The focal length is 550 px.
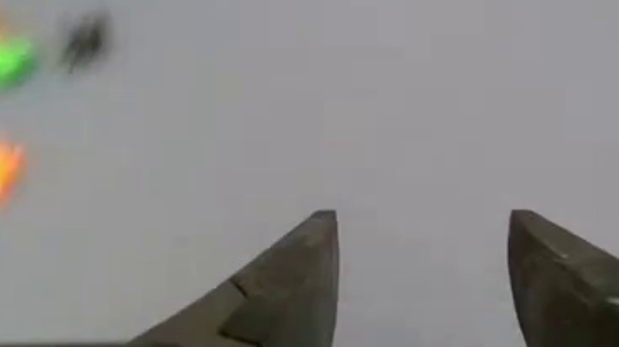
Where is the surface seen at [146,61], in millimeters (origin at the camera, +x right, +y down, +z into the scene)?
(-83, -59, 291)

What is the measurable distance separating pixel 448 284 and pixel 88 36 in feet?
0.735

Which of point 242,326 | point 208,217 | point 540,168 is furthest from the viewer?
point 208,217

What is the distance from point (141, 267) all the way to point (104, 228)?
0.089 feet

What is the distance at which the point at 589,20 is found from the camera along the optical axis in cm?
26.0

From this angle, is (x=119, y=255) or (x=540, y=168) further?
(x=119, y=255)

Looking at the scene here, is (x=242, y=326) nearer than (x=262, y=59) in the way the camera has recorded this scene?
Yes

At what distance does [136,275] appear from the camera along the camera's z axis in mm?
273

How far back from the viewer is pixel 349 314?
255 mm

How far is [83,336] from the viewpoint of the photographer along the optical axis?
272mm

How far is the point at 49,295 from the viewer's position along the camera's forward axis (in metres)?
0.278

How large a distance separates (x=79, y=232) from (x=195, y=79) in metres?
0.093

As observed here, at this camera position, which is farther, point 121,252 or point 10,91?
point 10,91

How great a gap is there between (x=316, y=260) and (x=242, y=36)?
22.3 centimetres

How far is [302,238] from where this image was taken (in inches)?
3.46

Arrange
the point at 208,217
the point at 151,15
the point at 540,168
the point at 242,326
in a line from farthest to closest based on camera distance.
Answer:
1. the point at 151,15
2. the point at 208,217
3. the point at 540,168
4. the point at 242,326

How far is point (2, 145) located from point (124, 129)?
0.063 m

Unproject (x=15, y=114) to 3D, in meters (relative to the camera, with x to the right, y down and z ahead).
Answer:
(-0.149, -0.031, 0.296)

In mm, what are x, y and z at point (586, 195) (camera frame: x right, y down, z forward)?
(132, 11, 247)

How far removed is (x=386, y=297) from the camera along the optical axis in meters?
0.253

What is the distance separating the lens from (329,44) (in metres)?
0.278

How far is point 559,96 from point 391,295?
12.8 centimetres

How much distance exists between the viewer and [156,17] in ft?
0.965
